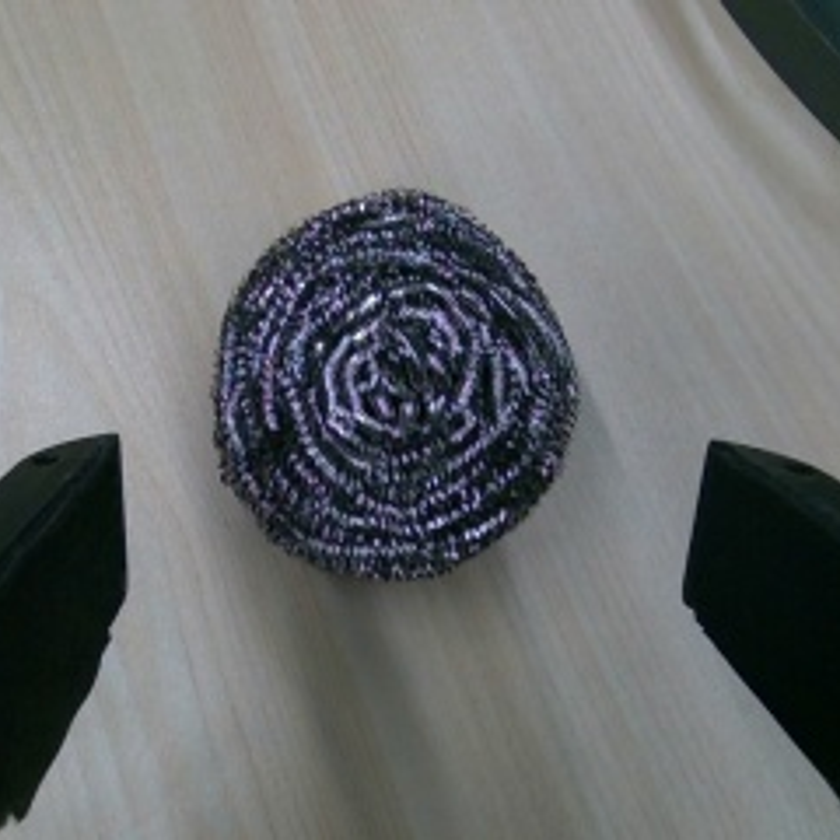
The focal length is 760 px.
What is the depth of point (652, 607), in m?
0.145
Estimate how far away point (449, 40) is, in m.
0.166
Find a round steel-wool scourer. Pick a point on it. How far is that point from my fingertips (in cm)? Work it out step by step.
Where the fingertips would meet: at (391, 464), depth ≈ 11.2 cm
Round steel-wool scourer: at (397, 390), depth ≈ 11.5 cm
Forward = object depth - fingertip depth = 11.5 - 11.2 = 0.3 cm
Right of the fingertips ≈ 0.1 cm
Down from the fingertips ≈ -1.1 cm
Distance = √(forward² + right² + down²) = √(0.3² + 0.1² + (-1.1)²) = 1.1 cm
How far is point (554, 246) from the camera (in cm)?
15.7
